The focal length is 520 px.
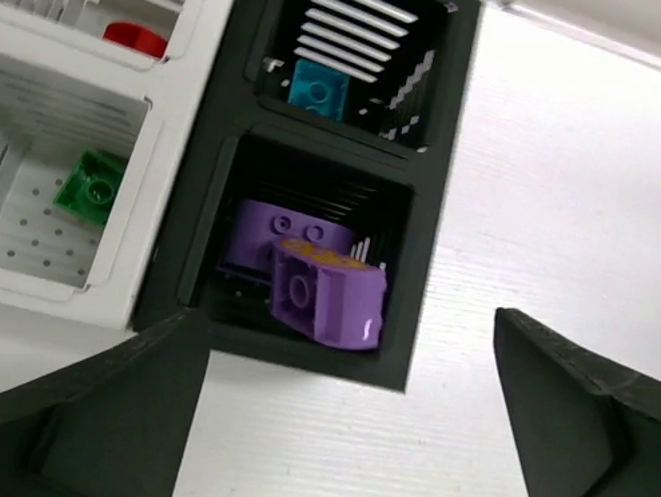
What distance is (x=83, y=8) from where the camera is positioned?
1.016 feet

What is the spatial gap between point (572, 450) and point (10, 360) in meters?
0.299

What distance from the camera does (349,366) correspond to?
0.204 meters

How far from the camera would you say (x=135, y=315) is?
0.637 feet

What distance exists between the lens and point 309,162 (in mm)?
224

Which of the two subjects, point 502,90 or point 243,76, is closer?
point 243,76

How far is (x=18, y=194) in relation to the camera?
0.288m

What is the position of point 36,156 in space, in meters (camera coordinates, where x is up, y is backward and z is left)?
(0.049, -0.292, 0.157)

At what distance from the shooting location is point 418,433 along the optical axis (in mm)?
340

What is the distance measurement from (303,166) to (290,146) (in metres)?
0.016

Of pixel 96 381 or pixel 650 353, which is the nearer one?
pixel 96 381

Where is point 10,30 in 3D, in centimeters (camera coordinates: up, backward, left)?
(7.8, -19.6, 11.5)

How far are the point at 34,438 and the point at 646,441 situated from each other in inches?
3.45

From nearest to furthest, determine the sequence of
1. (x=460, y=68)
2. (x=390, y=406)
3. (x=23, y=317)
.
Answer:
1. (x=460, y=68)
2. (x=23, y=317)
3. (x=390, y=406)

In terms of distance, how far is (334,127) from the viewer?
0.720 feet

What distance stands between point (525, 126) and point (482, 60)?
60 mm

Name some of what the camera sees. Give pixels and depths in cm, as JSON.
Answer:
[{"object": "green brick", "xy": [91, 187], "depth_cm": 27.7}, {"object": "black container", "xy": [438, 190], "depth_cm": 22.6}, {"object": "stored teal brick", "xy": [314, 91], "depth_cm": 31.5}, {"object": "white container", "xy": [179, 135], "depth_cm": 20.5}]

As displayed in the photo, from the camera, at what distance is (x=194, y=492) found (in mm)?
304
